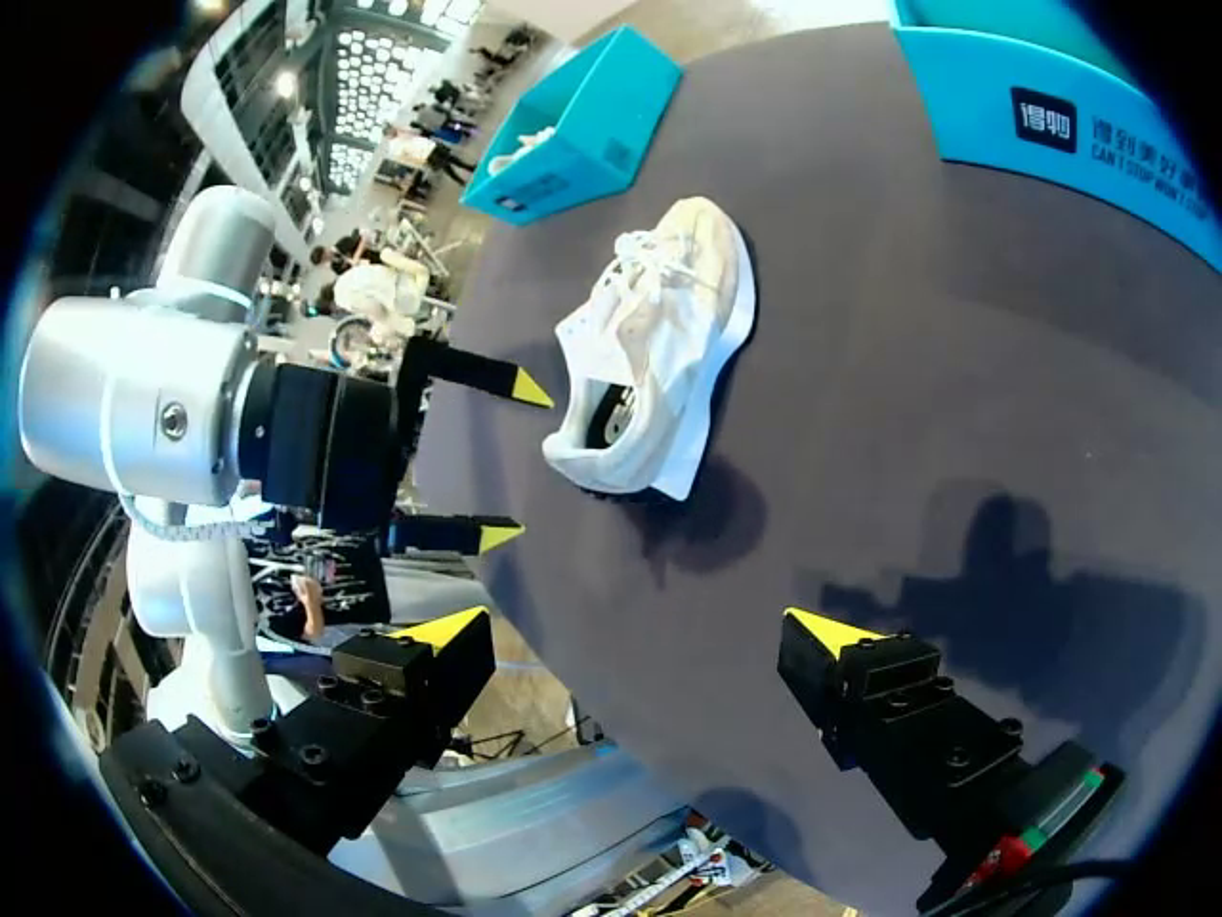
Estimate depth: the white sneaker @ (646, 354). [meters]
0.268 m

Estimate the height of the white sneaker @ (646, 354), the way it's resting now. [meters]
0.111 m

